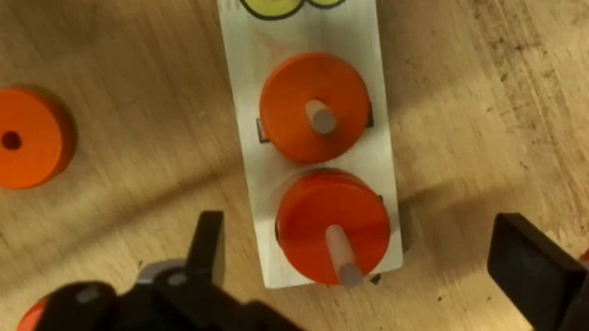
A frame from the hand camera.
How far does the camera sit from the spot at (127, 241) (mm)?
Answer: 195 mm
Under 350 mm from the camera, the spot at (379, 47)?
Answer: yes
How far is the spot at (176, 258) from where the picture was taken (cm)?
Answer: 19.8 cm
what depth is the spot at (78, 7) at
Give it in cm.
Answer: 17.6 cm
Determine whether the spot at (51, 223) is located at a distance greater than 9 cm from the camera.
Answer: yes
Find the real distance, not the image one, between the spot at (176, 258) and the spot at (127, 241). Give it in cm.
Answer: 2.0 cm
